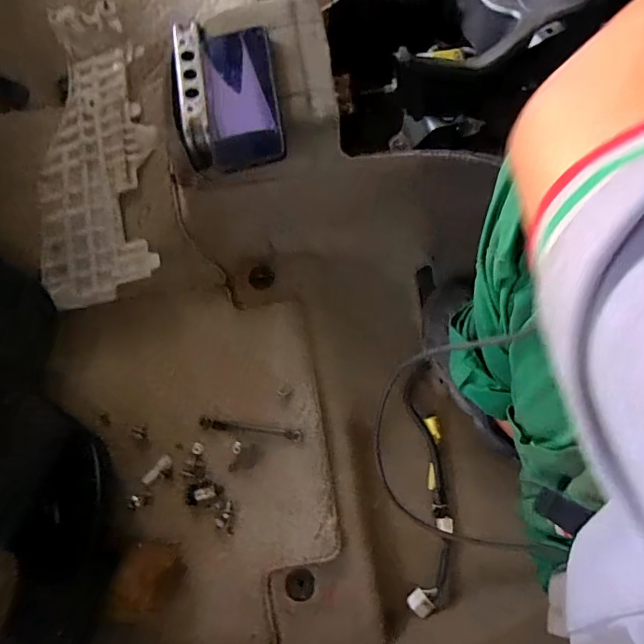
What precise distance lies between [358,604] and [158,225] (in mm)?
548

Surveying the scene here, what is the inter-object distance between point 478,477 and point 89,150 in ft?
2.273

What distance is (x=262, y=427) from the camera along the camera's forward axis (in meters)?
0.577

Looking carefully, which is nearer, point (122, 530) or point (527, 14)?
point (527, 14)

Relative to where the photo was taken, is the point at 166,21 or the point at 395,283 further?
the point at 166,21

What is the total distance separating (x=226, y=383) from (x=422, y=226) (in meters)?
0.339

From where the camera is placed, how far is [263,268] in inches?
25.14

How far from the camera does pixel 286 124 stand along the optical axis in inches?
19.20

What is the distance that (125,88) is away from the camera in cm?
64.5

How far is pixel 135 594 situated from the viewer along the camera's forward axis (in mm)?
525

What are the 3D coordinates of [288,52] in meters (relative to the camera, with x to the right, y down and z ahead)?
(-0.037, -0.297, 0.493)

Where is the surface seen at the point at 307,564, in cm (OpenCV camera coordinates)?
(-1.7, 29.1, 53.5)

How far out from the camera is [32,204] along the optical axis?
63.4 centimetres

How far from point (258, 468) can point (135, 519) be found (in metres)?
0.162

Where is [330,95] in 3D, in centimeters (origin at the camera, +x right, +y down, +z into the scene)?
(0.9, -24.1, 47.7)

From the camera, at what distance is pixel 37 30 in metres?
0.728

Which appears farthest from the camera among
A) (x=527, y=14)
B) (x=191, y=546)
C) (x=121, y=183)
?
(x=121, y=183)

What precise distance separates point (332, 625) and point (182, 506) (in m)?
0.230

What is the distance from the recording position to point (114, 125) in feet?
2.089

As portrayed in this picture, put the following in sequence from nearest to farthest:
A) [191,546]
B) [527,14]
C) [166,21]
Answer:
[527,14], [191,546], [166,21]

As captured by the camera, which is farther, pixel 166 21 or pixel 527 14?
pixel 166 21

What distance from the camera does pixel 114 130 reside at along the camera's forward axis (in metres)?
0.635

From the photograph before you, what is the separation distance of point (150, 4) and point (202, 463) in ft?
2.460
